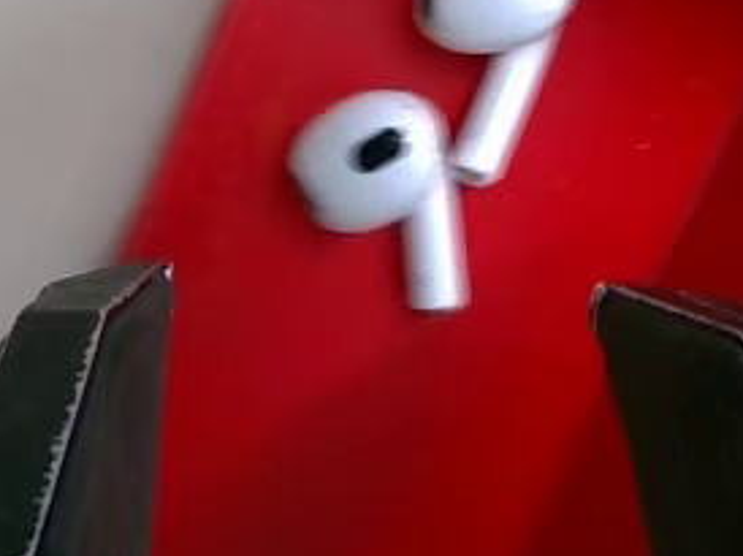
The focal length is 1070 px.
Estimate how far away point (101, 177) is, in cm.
12.7
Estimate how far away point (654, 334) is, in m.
0.096
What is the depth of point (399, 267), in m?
0.139
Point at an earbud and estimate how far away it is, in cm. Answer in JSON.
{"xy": [370, 169], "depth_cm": 12.2}
